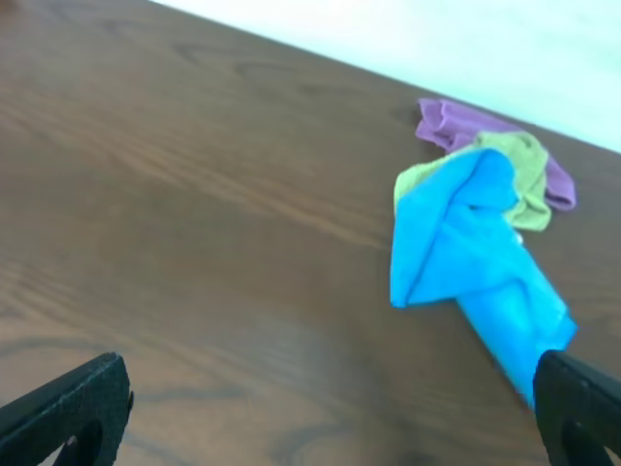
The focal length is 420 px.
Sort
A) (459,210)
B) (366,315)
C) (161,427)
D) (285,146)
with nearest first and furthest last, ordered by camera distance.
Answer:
(161,427) → (366,315) → (459,210) → (285,146)

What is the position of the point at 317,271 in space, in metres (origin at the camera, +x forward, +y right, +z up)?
(0.418, 0.007, -0.038)

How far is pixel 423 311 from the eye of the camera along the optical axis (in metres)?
0.409

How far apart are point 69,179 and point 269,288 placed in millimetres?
239

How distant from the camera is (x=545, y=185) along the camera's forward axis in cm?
50.2

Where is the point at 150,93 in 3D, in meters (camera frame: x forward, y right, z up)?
(0.541, -0.204, 0.178)

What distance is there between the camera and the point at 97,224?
41.0 centimetres

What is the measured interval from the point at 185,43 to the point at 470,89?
44.0 cm

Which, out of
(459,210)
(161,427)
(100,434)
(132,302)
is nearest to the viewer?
(100,434)

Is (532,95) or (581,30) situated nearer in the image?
(581,30)

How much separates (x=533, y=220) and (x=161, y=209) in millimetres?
423

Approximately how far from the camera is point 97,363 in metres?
0.087

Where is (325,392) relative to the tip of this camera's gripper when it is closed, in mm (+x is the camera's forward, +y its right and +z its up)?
(252, 9, -98)

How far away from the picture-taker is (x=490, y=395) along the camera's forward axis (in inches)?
14.42

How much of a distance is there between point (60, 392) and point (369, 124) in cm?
54.8

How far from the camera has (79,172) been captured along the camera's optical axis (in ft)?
1.462

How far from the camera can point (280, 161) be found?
50.6cm

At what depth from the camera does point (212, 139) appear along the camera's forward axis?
1.673 ft

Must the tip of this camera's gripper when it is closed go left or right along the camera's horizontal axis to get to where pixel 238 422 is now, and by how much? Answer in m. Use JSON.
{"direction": "left", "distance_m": 0.058}

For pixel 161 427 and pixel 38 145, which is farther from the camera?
pixel 38 145

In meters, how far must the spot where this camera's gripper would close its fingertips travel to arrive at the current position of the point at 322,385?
0.271

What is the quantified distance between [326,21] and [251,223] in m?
0.384

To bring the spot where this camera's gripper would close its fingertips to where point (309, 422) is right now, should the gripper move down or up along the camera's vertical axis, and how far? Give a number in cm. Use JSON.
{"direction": "down", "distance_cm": 11.5}

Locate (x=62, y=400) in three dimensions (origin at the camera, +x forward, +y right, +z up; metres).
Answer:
(0.074, -0.043, -0.029)

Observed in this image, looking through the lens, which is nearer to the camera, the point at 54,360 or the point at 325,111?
the point at 54,360

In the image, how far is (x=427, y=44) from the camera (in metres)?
0.622

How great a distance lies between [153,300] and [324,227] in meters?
0.185
